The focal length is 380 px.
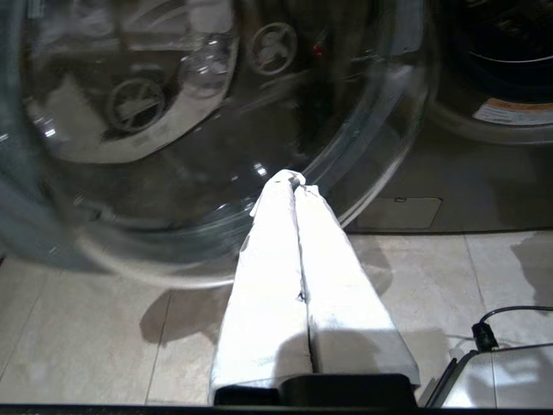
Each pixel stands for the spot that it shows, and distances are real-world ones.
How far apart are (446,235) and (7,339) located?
1084 millimetres

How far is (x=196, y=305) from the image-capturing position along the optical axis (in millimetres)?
865

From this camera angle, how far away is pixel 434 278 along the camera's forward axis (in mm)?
853

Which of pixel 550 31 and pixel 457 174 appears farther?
pixel 550 31

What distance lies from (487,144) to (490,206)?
194mm

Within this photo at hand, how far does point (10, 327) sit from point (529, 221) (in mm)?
1247

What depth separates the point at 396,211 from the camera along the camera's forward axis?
84.3 centimetres

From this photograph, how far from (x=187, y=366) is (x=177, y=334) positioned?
0.08m

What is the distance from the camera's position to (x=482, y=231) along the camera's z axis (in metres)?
0.90

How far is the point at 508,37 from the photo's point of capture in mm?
941

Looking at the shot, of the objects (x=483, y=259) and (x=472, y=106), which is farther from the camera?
(x=483, y=259)

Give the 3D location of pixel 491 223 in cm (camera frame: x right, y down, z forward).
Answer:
(48.4, 3.6, 87.1)

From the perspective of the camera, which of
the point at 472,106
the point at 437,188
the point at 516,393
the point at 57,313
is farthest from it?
the point at 57,313

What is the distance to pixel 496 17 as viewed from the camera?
3.239 ft

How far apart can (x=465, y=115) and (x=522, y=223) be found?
1.211 feet

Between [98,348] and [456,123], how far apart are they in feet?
2.85

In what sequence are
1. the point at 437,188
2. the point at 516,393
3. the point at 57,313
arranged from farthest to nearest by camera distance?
the point at 57,313, the point at 437,188, the point at 516,393

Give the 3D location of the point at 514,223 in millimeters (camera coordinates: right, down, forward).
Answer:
(536, 37, 871)

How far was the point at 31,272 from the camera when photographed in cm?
96.5

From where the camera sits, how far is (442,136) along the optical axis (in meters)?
0.67

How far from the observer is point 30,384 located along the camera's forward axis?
2.616ft

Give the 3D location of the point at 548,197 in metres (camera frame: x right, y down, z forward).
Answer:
(0.557, -0.020, 0.796)

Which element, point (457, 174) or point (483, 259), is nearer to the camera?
point (457, 174)
